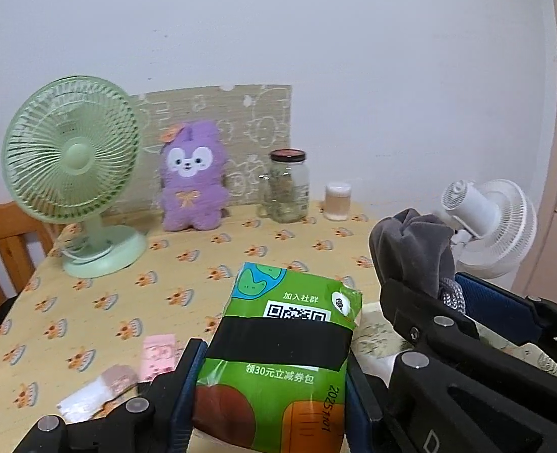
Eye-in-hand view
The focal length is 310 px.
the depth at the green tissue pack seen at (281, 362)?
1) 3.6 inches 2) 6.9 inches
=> 1
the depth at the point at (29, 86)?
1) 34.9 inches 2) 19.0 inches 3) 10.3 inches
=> 2
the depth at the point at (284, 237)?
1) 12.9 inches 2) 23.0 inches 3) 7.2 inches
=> 2
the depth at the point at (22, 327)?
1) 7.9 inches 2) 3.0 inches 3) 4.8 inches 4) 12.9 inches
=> 4
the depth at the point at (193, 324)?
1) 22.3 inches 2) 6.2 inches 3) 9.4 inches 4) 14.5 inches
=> 4
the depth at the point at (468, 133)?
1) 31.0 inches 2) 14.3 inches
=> 1
